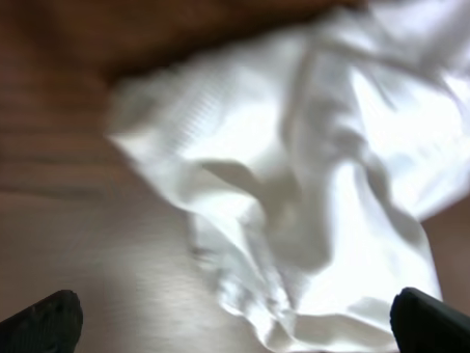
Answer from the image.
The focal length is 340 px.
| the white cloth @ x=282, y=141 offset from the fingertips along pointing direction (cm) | 13.0 |
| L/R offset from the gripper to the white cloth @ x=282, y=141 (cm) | right: 2.8 |
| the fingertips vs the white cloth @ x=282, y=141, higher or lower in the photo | lower |
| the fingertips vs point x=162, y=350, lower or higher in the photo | higher |
